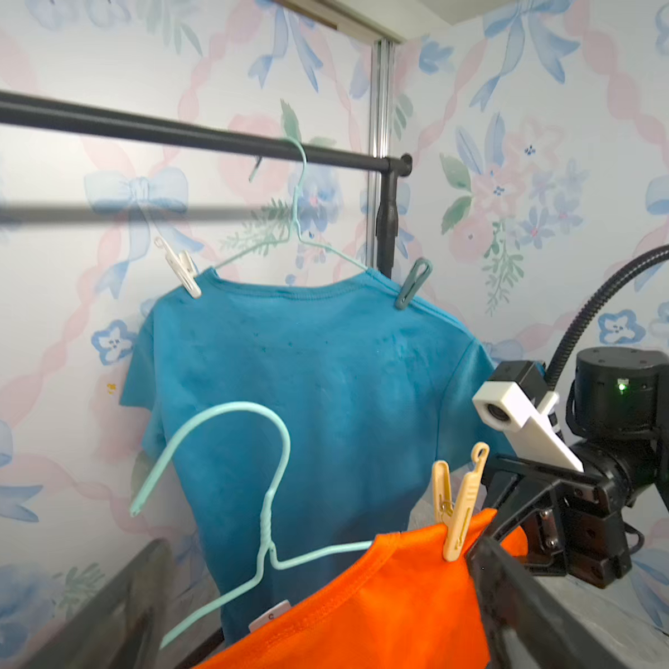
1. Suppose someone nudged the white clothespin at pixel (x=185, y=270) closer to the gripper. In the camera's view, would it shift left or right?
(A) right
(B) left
(A) right
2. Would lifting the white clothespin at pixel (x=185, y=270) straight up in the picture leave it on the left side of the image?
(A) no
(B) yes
(B) yes
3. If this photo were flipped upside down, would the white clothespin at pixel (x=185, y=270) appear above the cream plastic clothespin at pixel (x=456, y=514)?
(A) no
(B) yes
(A) no
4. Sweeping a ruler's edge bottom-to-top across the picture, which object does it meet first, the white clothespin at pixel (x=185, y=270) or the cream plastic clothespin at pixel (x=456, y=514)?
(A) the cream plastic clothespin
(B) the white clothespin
(A) the cream plastic clothespin
